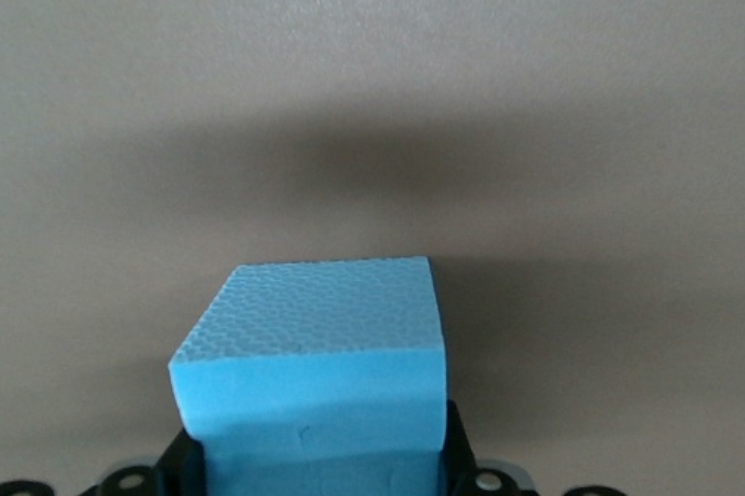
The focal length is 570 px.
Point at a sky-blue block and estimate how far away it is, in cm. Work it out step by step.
Pixel: (308, 373)
Edge pixels: (182, 416), (445, 406)
Apparent span = √((445 - 182)² + (416 - 406)²) = 263 px
True span ≈ 5.9 cm
Depth = focal length · true span / apparent span = 570 · 5.9 / 263 = 12.8 cm
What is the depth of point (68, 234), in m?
0.168
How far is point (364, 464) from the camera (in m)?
0.129
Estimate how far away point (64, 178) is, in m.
0.163
